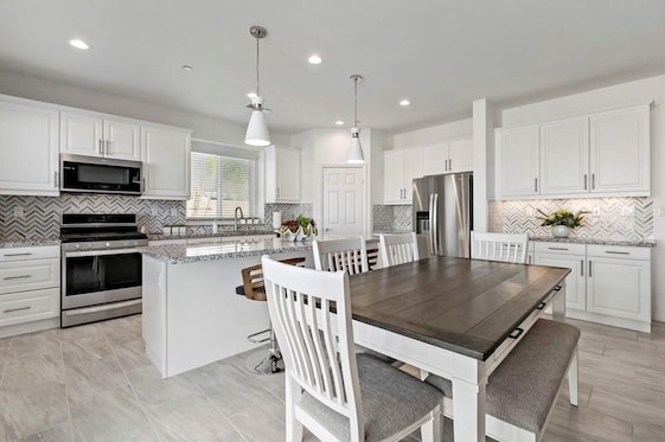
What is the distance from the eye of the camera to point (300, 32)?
248cm

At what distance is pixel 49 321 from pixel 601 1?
547 centimetres

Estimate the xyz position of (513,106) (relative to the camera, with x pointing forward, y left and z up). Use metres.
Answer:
(4.11, -2.42, 1.54)

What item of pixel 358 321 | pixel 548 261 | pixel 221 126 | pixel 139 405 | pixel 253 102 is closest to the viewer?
pixel 358 321

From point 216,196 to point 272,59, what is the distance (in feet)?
9.15

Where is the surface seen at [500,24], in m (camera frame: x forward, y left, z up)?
(2.33, -1.28, 1.50)

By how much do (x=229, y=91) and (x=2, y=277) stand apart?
9.40 ft

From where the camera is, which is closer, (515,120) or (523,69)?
(523,69)

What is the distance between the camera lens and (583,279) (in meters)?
3.33

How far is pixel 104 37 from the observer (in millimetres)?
2604

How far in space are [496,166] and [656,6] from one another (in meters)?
2.20

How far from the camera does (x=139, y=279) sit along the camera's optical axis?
371 centimetres

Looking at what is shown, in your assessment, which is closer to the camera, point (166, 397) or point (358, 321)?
point (358, 321)

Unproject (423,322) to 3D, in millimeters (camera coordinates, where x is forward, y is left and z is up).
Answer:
(1105, -321, -355)

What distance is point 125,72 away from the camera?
10.8 ft

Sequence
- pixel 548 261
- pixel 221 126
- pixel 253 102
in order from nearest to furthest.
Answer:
pixel 253 102 → pixel 548 261 → pixel 221 126

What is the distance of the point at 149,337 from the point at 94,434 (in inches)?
35.7

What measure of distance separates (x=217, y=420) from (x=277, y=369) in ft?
1.98

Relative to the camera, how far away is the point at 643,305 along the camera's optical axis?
9.86 feet

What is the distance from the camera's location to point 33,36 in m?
2.61

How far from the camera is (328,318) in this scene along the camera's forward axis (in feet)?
3.12

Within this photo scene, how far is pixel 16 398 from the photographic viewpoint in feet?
6.77

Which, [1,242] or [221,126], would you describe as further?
[221,126]
